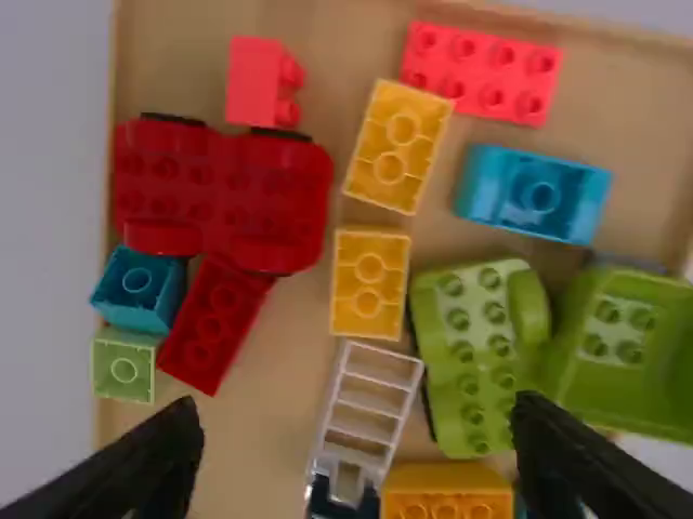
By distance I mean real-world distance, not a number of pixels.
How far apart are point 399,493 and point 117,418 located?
0.165 meters

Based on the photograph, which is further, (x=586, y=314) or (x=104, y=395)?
(x=104, y=395)

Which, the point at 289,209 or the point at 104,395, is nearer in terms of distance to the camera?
the point at 289,209

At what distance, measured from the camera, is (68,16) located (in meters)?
0.198

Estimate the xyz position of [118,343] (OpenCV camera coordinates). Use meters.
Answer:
(-0.115, 0.038, 0.202)

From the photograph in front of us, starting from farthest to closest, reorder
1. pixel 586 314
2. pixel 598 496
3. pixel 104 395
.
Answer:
pixel 104 395 > pixel 586 314 > pixel 598 496

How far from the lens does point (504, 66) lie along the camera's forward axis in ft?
0.575

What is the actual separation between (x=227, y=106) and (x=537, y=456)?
0.156 meters

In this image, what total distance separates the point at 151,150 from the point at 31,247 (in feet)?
0.355

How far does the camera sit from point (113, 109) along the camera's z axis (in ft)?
0.652

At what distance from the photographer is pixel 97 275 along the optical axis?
0.744ft

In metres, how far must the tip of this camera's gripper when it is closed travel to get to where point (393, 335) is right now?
0.097

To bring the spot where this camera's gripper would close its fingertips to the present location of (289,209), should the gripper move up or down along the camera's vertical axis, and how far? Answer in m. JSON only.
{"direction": "up", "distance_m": 0.058}

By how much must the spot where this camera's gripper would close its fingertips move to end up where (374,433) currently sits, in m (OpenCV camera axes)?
(0.009, 0.055, 0.127)

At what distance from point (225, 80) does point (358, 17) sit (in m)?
0.067

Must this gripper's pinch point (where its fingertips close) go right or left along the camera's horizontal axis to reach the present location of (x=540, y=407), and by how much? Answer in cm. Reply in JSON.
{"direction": "right", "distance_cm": 3.6}

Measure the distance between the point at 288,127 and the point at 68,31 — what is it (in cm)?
12.0

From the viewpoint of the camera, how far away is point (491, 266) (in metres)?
0.185

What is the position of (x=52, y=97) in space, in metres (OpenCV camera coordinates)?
(-0.150, -0.082, 0.208)

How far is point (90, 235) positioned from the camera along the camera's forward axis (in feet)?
0.728

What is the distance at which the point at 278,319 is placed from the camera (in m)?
0.220

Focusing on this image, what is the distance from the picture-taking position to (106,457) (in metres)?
0.065

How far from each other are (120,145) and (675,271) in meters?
0.260

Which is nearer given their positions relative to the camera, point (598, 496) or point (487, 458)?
point (598, 496)

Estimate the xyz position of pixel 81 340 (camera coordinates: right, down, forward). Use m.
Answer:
(-0.155, 0.043, 0.237)

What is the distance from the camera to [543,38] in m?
0.178

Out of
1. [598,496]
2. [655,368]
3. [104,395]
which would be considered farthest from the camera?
[104,395]
